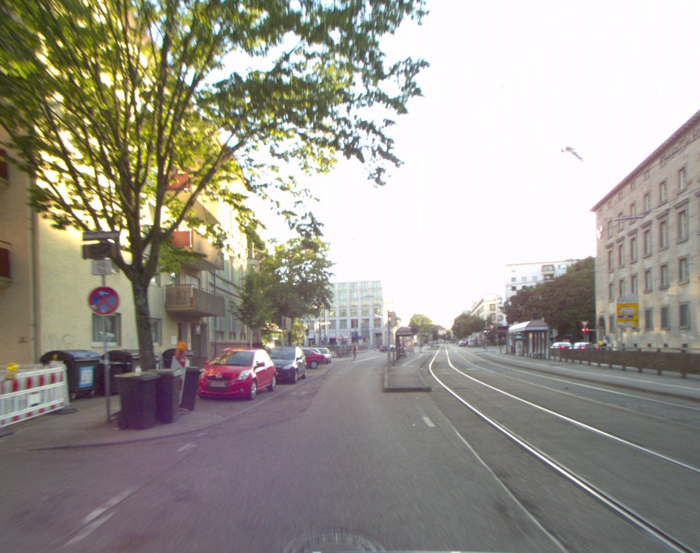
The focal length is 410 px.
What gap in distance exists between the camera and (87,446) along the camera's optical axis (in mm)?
6363

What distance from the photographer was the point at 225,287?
29.8 metres

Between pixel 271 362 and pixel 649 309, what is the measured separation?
47937 mm

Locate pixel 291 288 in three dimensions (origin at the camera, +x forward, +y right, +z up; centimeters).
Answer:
(3072, -455, -100)

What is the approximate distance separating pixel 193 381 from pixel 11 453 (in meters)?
3.71

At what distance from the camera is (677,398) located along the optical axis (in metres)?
10.8

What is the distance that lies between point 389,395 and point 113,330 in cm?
1066

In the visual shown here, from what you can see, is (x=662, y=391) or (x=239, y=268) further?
(x=239, y=268)

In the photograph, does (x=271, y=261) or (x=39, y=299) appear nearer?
(x=39, y=299)

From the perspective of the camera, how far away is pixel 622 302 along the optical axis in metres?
46.7

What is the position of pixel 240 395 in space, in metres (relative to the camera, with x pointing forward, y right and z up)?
(11.08, -3.16, -3.37)

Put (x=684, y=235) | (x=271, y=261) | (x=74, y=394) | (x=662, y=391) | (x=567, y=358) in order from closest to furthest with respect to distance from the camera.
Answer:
(x=74, y=394) < (x=662, y=391) < (x=567, y=358) < (x=271, y=261) < (x=684, y=235)

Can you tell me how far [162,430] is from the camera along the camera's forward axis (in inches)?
295

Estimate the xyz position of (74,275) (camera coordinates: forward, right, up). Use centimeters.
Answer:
(1256, -883, 3)

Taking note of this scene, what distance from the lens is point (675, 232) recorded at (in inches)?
1689

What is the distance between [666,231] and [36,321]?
175ft

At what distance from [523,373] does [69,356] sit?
20402 mm

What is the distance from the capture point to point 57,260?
11.9 m

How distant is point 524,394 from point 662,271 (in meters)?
41.3

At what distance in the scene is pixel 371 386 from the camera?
53.6 ft

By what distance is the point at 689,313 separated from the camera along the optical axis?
39541mm

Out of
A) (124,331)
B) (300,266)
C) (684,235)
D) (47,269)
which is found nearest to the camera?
(47,269)

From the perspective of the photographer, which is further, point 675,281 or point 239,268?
point 675,281
